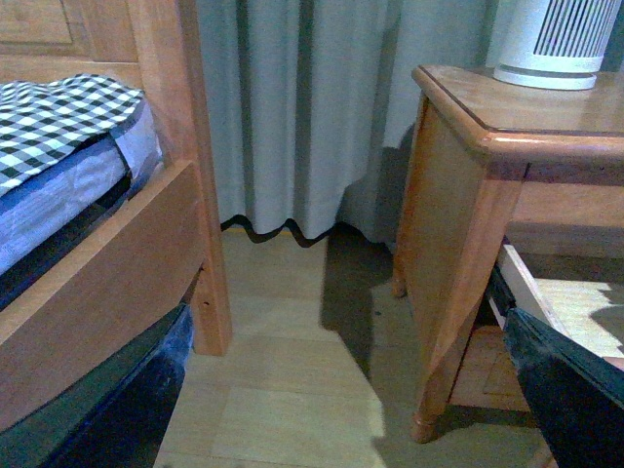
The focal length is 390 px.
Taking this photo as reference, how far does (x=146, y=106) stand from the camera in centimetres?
44.2

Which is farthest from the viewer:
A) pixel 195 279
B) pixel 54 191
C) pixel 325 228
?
pixel 325 228

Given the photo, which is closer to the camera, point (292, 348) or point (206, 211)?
point (206, 211)

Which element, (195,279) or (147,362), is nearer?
(147,362)

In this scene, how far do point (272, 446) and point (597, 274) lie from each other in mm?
489

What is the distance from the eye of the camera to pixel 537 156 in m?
0.337

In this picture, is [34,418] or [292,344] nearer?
[34,418]

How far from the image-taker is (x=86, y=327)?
1.014 ft

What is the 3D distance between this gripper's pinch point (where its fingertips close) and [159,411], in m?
0.048

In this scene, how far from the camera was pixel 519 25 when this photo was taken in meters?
0.521

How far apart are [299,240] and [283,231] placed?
0.070 metres

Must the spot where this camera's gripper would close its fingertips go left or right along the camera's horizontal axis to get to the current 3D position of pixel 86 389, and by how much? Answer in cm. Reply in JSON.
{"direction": "left", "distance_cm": 4.9}

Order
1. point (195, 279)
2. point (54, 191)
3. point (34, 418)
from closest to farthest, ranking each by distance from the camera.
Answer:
point (34, 418) → point (54, 191) → point (195, 279)

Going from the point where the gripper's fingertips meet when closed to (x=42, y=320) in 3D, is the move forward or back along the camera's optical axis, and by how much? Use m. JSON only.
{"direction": "forward", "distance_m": 0.162}

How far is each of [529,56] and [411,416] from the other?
0.559 metres

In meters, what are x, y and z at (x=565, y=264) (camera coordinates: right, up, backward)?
(0.289, -0.029, -0.440)

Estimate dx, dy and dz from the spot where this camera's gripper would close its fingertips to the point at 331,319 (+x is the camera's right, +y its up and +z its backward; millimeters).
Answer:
(31, -145, -711)

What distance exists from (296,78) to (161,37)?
1.546 feet

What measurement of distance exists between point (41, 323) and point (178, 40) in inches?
12.77

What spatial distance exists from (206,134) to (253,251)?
1.679 ft

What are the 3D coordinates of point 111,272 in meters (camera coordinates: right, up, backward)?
(-0.176, -0.029, -0.341)

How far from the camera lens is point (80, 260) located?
305mm

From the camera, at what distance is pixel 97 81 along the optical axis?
42.8 cm

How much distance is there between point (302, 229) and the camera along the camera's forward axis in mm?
1043

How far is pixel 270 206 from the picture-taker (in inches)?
39.70

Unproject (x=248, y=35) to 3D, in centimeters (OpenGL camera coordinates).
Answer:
(-12.9, 41.4, -78.5)

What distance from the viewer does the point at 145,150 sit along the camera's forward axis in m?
0.439
